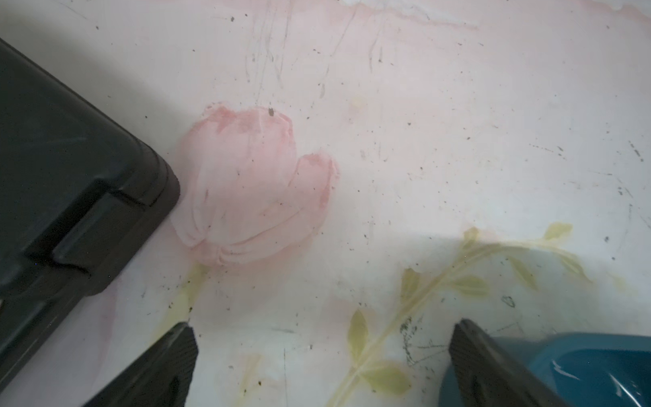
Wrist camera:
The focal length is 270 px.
the depth at the box seen at [620, 371]?
7.2 inches
How far into the scene is the surface at [497, 160], counting from the camera?
8.6 inches
Let me know how far beyond the surface at [499, 383] the surface at [396, 170] sits along the viewing direction.
4.9 inches
Could you work out the distance between the box seen at [620, 371] and the surface at [497, 160]?
5.8 inches
Which has the larger depth value, the surface at [261, 360] or the surface at [353, 49]?
the surface at [353, 49]
